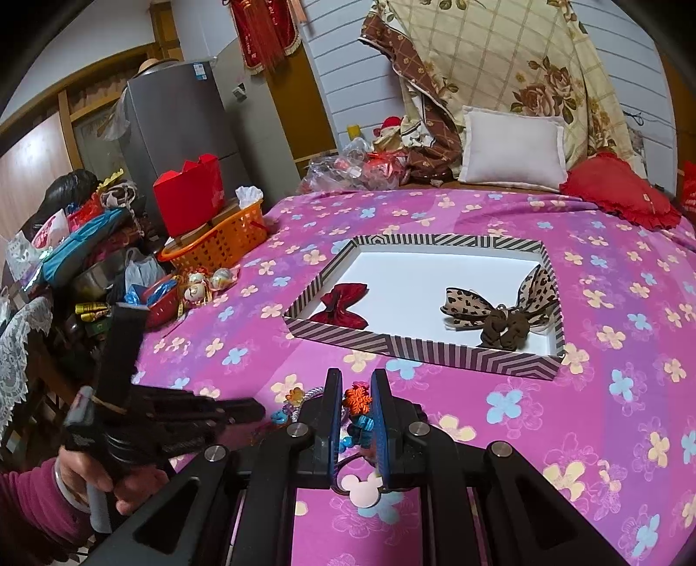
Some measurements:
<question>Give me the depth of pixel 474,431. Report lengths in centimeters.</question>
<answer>Roughly 19.7 cm from the viewpoint.</answer>
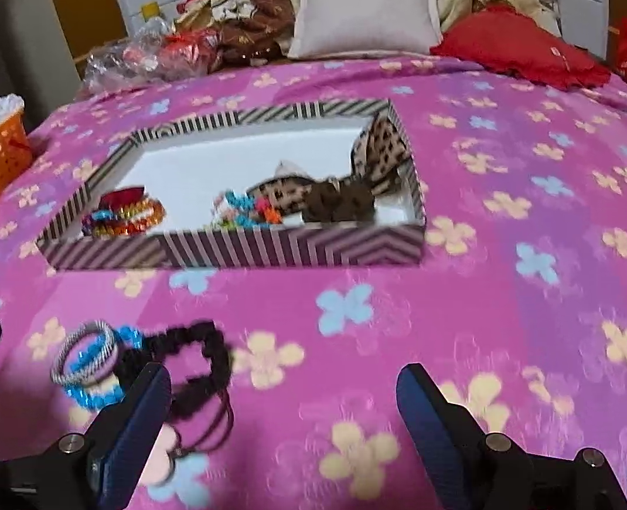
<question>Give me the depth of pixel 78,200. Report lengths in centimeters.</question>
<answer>Roughly 31.9 cm from the viewpoint.</answer>
